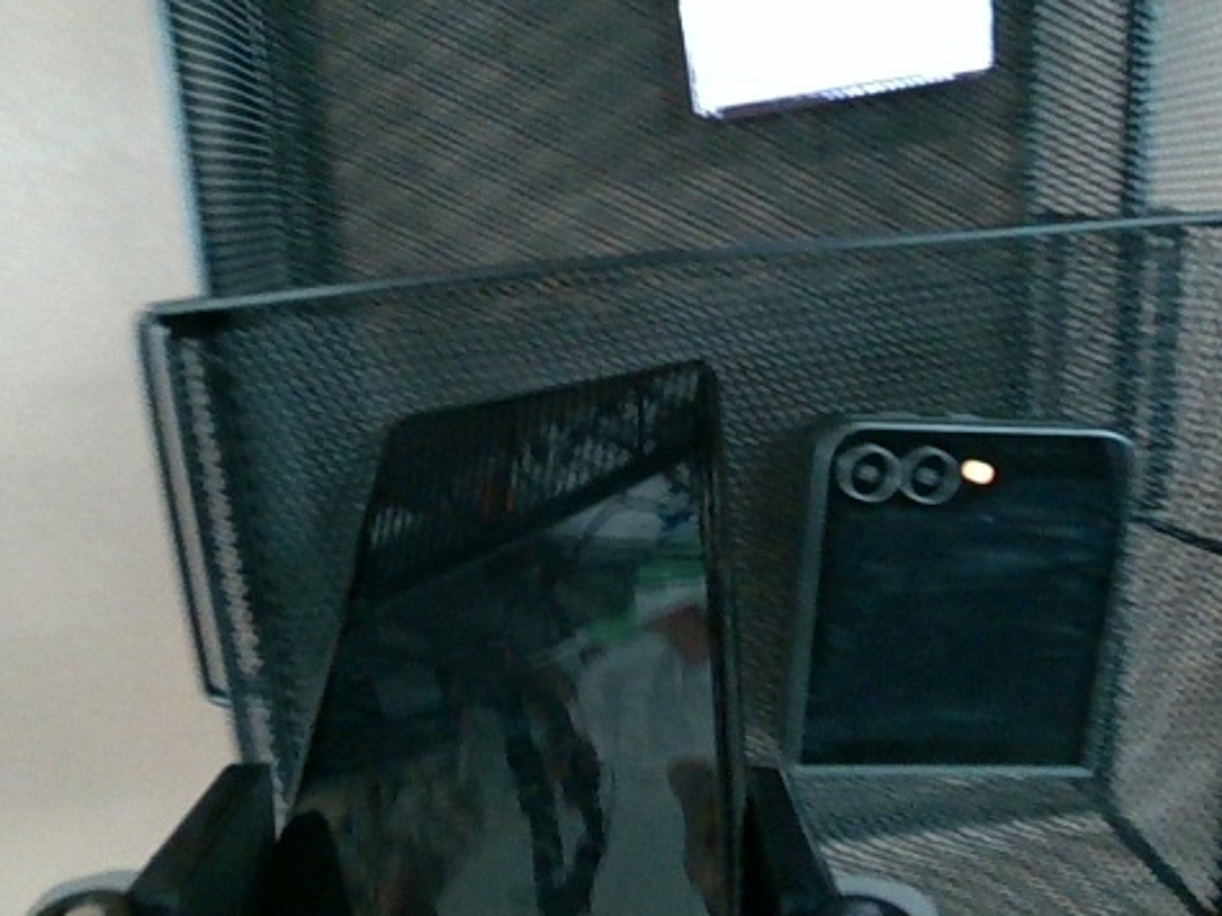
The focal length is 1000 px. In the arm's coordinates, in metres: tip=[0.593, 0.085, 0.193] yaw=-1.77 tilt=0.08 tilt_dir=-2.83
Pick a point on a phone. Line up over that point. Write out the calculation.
Phone: at (963, 539)
Going straight down, the gripper lands at: (511, 809)
Error right in the picture ≈ 0.097 m
Error up in the picture ≈ 0.028 m
Picture right, in the arm's axes = (cos(yaw), sin(yaw)) = (cos(-1.77), sin(-1.77)) = (-0.198, -0.980)
Picture up, in the arm's axes = (-sin(yaw), cos(yaw)) = (0.980, -0.198)
Move = error right × picture right + error up × picture up = 0.097 × (-0.198, -0.980) + 0.028 × (0.980, -0.198) = (0.008, -0.101) m
Goal = tip + move = (0.593, 0.085) + (0.008, -0.101) = (0.601, -0.016) m
Distance to move = √(0.008² + (-0.101)²) = 0.101 m
Lined up before moving (within 0.02 m)? 0.101 ≥ 0.02, so no
